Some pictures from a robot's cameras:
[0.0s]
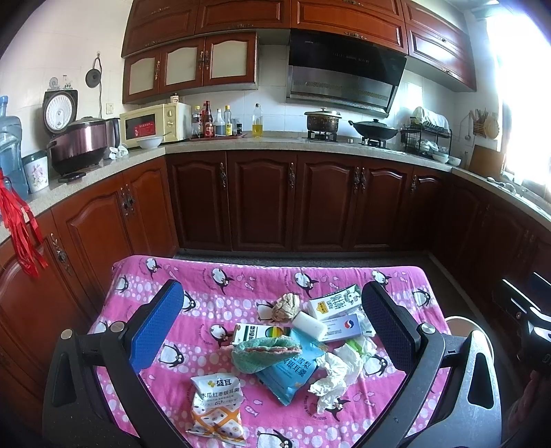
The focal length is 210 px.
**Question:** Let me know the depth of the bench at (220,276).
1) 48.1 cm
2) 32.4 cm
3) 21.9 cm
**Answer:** 1

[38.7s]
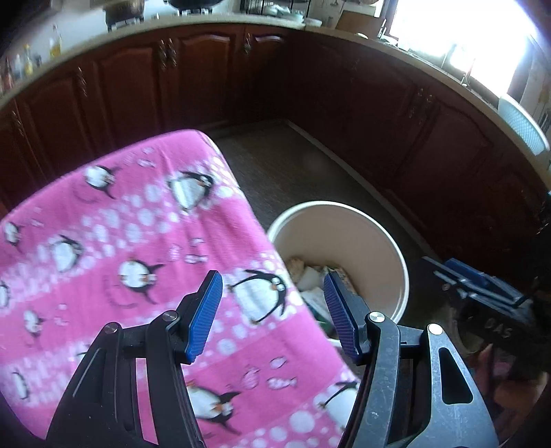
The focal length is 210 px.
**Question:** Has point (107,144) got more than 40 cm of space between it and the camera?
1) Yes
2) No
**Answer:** 1

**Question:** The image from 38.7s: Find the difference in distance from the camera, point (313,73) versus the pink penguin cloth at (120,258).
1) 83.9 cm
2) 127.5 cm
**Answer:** 1

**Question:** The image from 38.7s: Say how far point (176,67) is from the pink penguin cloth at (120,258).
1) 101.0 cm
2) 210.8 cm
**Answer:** 1

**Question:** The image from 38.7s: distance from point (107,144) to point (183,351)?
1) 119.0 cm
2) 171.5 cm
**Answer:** 1

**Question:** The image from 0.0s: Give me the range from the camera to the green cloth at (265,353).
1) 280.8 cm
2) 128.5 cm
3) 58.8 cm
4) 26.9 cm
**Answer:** 4

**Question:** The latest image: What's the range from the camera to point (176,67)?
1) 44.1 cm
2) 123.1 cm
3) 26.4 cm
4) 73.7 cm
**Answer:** 4

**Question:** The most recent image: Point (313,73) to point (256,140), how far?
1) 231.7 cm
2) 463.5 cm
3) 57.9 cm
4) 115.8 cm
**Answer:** 3

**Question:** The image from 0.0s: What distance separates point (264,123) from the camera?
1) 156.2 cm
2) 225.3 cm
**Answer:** 1

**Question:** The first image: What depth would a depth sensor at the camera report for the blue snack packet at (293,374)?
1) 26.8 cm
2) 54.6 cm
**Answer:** 1

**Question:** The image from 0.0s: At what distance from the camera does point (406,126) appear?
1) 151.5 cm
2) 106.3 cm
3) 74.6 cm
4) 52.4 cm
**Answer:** 1

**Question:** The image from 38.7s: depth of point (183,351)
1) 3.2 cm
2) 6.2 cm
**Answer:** 2

